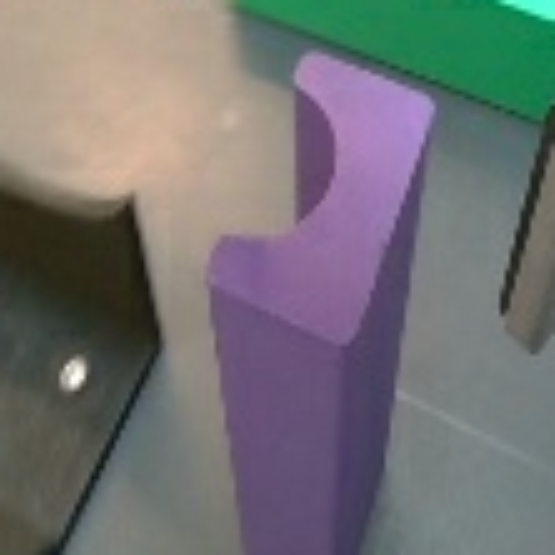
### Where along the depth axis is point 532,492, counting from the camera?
Close to 12.0 inches.

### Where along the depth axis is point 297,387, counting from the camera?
Close to 7.1 inches.

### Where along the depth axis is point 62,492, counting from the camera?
Close to 12.0 inches.

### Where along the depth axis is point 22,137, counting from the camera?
Close to 15.5 inches.

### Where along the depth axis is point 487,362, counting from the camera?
Close to 13.0 inches.

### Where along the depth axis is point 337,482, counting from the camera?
Close to 8.0 inches.

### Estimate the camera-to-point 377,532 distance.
It's roughly 11.8 inches from the lens.

